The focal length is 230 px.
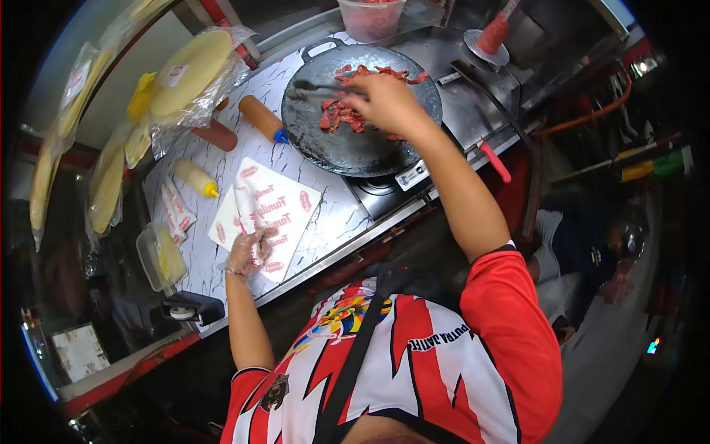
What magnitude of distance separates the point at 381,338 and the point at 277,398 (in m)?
0.165

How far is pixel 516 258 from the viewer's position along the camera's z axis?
26.6 cm

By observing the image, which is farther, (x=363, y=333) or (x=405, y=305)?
(x=405, y=305)

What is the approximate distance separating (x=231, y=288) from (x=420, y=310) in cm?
40.9

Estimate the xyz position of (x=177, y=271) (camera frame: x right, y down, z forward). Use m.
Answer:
(-0.568, 0.149, 0.561)

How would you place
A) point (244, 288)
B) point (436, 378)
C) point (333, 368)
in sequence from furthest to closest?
1. point (244, 288)
2. point (333, 368)
3. point (436, 378)

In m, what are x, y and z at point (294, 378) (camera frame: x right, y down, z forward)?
(-0.075, 0.198, 0.238)

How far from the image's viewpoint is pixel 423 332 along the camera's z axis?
0.861ft

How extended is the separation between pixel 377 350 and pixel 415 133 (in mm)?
295

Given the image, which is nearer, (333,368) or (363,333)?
(333,368)

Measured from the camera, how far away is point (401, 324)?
1.000 feet

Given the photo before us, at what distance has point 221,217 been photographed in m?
0.561

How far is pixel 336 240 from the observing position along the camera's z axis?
551mm

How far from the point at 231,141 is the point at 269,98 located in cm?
17.0

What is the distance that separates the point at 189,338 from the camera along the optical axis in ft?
1.720

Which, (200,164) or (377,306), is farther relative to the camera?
(200,164)

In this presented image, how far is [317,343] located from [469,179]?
1.093ft

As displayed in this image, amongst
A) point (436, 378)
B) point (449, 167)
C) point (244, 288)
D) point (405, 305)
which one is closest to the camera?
point (436, 378)

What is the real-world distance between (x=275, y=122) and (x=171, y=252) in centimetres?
53.0

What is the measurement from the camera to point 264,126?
0.515m

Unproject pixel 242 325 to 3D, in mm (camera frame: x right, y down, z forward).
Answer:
(-239, 217, 415)

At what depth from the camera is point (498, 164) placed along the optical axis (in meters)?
0.501

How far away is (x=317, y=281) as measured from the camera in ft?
3.410
